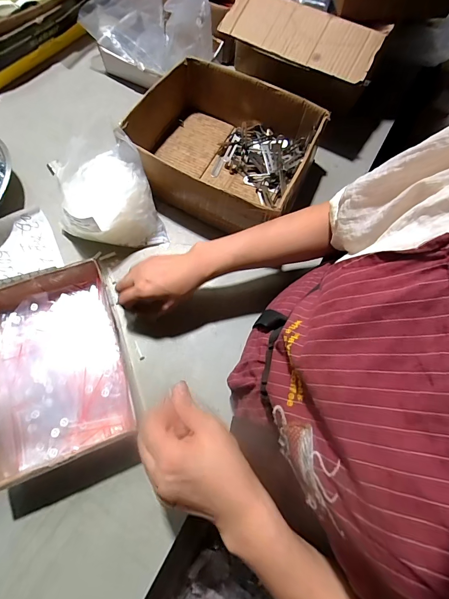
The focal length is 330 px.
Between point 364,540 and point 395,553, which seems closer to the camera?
point 395,553

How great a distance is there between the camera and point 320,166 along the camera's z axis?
0.674m

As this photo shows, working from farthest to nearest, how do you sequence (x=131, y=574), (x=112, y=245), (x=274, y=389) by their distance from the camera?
(x=112, y=245), (x=131, y=574), (x=274, y=389)

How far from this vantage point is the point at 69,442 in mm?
466

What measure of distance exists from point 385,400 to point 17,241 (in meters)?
0.605

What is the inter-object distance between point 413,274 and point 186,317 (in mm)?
392

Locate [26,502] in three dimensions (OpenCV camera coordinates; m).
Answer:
(-0.259, 0.254, 0.472)

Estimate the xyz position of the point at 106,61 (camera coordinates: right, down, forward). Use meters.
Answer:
(-0.272, -0.548, 0.668)

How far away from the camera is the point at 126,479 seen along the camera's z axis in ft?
1.572

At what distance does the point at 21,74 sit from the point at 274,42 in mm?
570

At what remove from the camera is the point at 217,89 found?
0.605 m

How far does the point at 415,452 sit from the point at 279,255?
291 millimetres

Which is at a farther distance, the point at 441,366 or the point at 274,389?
the point at 274,389

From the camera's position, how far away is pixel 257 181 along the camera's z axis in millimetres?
628

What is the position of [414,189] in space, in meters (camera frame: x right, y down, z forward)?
(0.160, -0.096, 0.271)

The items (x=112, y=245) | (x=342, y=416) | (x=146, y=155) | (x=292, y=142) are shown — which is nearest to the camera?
(x=342, y=416)

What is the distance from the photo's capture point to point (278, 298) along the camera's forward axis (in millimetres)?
472

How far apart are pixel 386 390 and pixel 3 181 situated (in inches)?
26.84

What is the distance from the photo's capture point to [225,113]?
65.6cm

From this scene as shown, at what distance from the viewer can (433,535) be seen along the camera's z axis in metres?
0.205

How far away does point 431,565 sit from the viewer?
206 millimetres

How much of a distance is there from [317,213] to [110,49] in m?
0.622

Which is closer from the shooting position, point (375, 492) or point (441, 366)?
point (441, 366)
